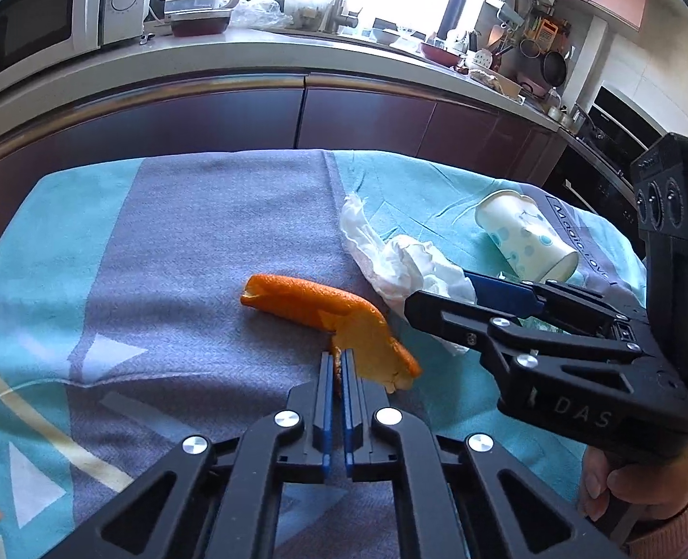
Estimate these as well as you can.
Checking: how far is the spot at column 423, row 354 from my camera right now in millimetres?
about 148 mm
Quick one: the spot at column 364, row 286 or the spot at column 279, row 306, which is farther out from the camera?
the spot at column 364, row 286
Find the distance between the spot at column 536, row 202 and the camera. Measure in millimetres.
about 322 mm
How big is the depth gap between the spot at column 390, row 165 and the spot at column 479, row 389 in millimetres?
about 118 mm
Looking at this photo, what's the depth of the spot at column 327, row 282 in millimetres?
about 163 mm
